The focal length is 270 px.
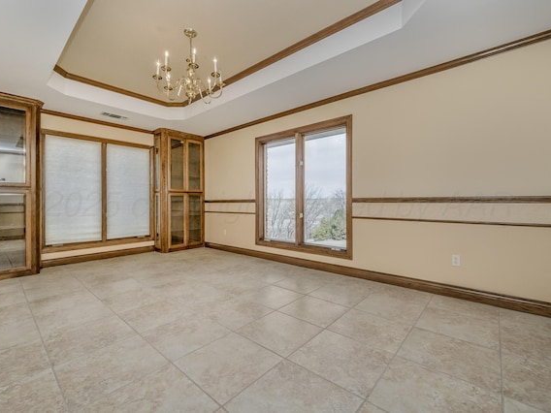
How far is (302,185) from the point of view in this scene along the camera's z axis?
4570mm

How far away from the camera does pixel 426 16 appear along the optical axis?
7.54 ft

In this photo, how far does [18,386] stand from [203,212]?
193 inches

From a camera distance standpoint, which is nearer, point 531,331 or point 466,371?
point 466,371

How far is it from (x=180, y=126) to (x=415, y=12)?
4418mm

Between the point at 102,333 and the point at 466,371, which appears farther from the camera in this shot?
the point at 102,333

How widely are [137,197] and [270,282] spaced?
3.63 meters

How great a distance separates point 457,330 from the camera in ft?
7.53

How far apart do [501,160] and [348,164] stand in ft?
5.41

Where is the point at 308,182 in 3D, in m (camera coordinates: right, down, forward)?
(0.56, -0.40, 4.54)

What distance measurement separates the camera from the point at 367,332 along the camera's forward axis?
2235 millimetres

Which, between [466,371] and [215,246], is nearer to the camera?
[466,371]

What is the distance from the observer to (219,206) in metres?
5.99

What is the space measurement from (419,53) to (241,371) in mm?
3397

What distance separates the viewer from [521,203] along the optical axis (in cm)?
273

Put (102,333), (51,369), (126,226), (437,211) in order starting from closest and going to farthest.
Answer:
(51,369)
(102,333)
(437,211)
(126,226)

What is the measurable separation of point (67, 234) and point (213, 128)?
132 inches

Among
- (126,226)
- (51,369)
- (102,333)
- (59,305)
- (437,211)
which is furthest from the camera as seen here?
(126,226)

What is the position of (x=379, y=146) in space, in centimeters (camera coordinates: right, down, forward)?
(138, -79, 361)

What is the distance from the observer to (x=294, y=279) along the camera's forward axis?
3.71 metres

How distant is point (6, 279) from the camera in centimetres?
359

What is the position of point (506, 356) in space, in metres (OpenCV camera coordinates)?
(1.61, 1.05, 1.93)

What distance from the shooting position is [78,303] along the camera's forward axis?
2.74 meters
